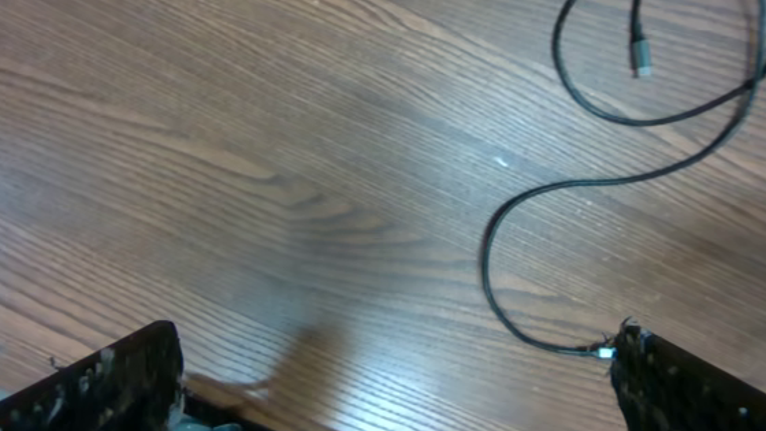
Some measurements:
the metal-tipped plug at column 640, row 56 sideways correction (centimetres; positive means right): +19
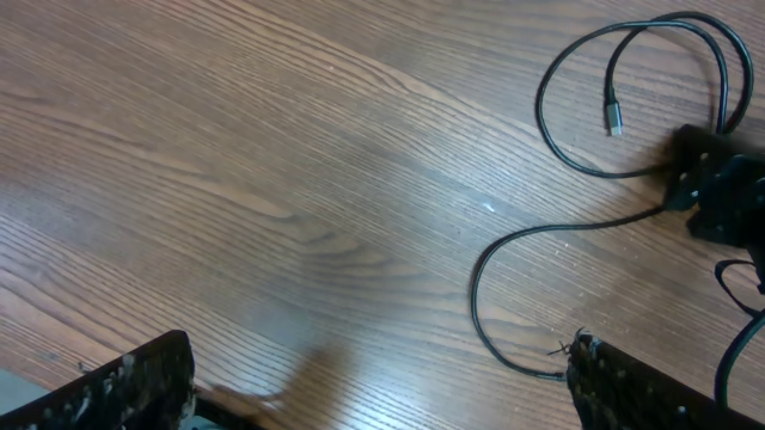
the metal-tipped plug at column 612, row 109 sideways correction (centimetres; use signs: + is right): +21
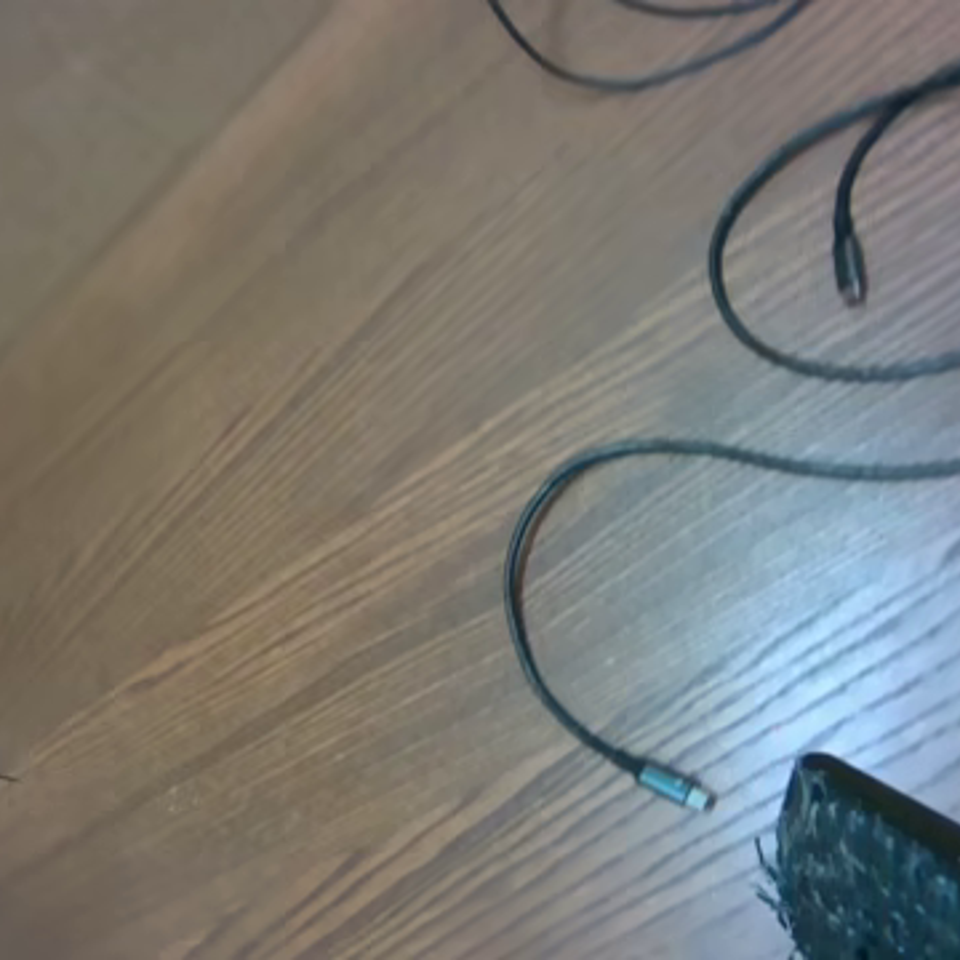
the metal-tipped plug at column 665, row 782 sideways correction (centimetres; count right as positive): +13
